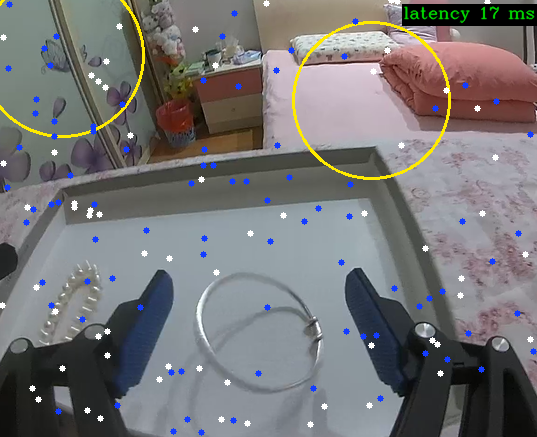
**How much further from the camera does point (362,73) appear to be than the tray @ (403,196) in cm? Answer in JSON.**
{"value_cm": 110.1}

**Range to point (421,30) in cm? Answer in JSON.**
{"value_cm": 146.2}

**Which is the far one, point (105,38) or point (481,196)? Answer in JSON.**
{"value": "point (105,38)"}

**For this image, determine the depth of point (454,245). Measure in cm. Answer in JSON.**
{"value_cm": 17.8}

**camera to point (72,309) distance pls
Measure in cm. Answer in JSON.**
{"value_cm": 18.1}

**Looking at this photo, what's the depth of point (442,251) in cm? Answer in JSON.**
{"value_cm": 17.8}

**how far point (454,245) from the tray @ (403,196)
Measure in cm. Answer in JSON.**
{"value_cm": 5.9}

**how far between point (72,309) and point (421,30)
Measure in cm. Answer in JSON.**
{"value_cm": 224.7}

